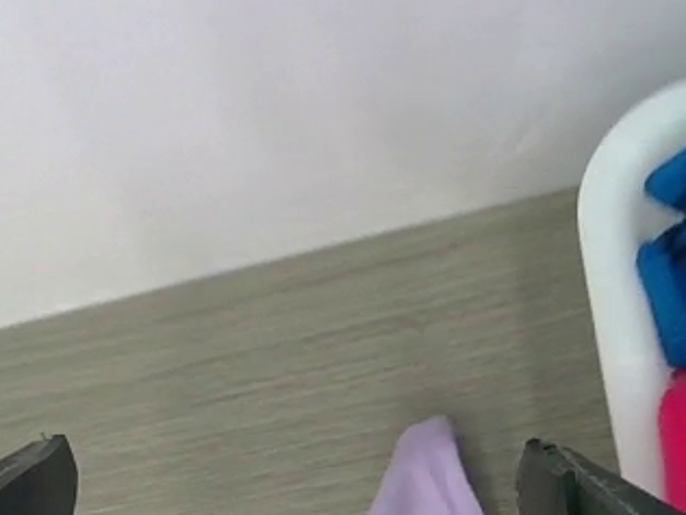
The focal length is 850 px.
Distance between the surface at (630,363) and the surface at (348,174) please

approximately 144 mm

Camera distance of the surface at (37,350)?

approximately 390 mm

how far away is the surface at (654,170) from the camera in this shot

approximately 226 mm

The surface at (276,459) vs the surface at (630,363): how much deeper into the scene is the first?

approximately 129 mm

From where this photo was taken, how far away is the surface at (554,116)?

approximately 298 mm

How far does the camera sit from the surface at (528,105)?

approximately 291 mm

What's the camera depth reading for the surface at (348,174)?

approximately 318 mm

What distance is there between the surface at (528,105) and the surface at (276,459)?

approximately 162 mm

